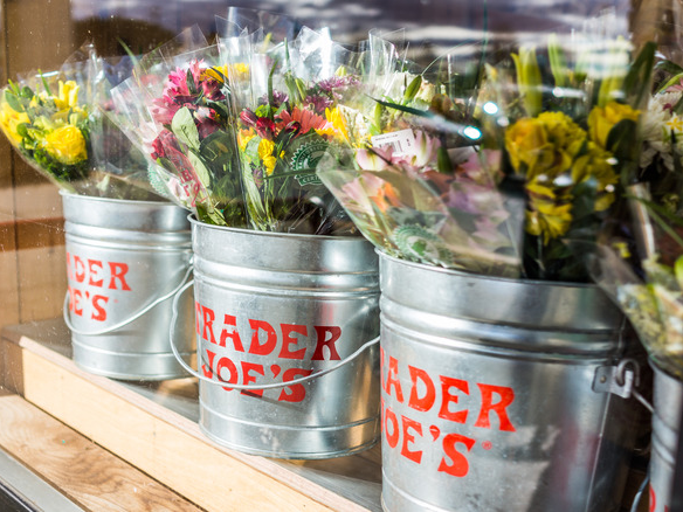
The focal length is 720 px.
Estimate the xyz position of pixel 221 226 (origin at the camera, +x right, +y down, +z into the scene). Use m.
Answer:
(-0.16, -0.04, 0.97)

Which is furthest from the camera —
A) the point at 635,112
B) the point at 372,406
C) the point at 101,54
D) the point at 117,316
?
the point at 101,54

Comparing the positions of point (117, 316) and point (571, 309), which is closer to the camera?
point (571, 309)

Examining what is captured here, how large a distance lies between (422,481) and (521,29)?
0.66 metres

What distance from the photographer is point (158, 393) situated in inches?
51.3

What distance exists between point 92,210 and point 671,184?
3.09 ft

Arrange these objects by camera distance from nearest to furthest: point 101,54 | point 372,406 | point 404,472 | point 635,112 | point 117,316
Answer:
1. point 635,112
2. point 404,472
3. point 372,406
4. point 117,316
5. point 101,54

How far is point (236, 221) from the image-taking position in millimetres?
995

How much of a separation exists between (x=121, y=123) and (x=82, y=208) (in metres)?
0.18

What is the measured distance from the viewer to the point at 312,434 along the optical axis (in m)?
0.96

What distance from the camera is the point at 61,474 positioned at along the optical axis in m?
1.36

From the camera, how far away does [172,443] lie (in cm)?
123

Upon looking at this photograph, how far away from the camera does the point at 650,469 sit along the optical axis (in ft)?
2.12

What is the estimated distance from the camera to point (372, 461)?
1070 mm

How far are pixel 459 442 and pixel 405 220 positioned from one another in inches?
8.9

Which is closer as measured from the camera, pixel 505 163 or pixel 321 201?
pixel 505 163

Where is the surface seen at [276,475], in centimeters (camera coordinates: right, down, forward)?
(-9, 32, 103)

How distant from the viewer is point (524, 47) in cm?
72

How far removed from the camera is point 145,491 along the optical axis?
1249 millimetres

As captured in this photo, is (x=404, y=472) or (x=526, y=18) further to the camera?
(x=526, y=18)

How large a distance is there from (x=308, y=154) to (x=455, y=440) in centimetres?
39

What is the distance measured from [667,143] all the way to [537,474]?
1.08ft

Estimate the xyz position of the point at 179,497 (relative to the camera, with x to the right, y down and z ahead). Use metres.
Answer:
(-0.28, 0.41, 1.22)
